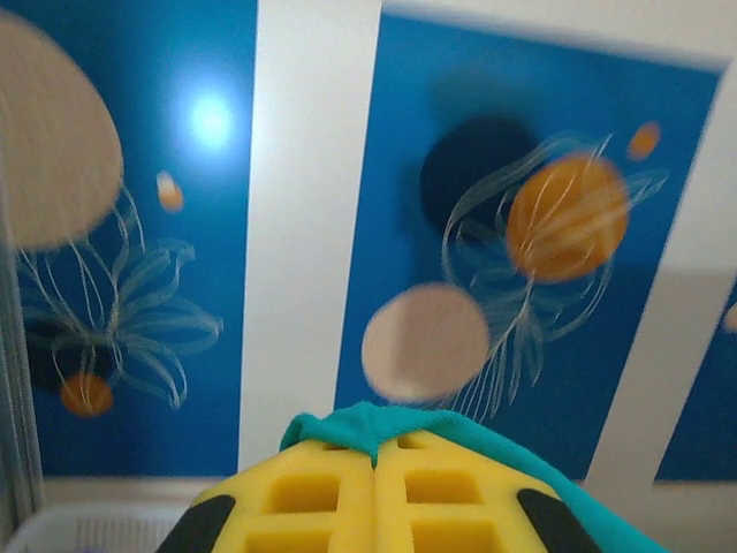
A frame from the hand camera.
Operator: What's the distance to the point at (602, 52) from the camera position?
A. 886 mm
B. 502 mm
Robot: B
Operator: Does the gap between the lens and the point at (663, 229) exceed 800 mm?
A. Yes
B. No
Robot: B
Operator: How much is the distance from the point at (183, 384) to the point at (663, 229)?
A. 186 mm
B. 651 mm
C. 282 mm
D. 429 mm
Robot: B
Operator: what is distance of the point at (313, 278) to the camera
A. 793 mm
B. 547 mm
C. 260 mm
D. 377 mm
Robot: B
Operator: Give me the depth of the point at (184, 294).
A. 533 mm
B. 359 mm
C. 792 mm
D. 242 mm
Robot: A
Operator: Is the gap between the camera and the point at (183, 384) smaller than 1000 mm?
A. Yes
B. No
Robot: A
